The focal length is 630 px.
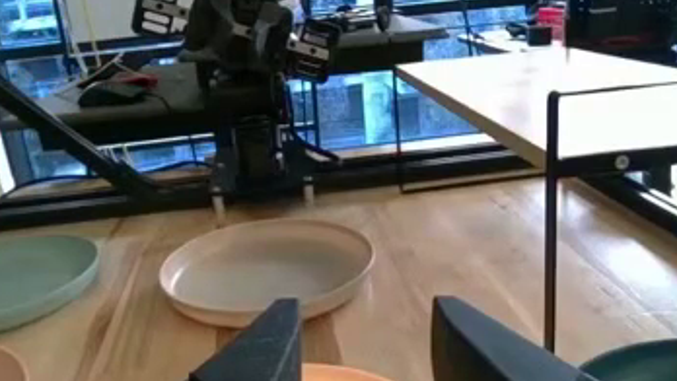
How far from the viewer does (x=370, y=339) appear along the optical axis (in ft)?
1.476

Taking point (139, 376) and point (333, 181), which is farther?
point (333, 181)

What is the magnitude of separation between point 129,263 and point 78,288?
0.225 feet

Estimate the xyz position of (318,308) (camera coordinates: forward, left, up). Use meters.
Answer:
(0.476, 0.016, -0.090)

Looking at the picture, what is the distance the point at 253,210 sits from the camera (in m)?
0.725

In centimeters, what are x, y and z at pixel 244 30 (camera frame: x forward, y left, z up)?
(54.0, 8.1, 13.6)

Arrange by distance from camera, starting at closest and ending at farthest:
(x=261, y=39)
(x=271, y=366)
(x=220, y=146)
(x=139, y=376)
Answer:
(x=271, y=366)
(x=139, y=376)
(x=261, y=39)
(x=220, y=146)

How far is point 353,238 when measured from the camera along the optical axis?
23.39 inches

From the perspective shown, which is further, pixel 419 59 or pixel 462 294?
pixel 419 59

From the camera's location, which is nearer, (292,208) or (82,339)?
(82,339)

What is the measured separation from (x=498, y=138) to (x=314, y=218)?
0.310 metres

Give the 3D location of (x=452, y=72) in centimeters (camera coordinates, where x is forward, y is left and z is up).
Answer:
(61.4, -10.7, 11.2)

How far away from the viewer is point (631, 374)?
1.154 feet

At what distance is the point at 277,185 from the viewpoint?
743 mm

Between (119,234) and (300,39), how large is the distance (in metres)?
0.294

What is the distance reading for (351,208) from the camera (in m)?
0.709

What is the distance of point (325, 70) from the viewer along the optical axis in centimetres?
59.7

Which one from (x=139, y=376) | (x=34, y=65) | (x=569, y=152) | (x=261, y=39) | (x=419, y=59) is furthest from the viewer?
(x=34, y=65)

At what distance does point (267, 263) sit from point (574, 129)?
0.308 meters

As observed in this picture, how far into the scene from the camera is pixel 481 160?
0.776 meters

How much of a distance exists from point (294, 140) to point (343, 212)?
0.169 m

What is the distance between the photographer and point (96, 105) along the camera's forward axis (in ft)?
3.317

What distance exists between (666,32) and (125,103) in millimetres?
2107
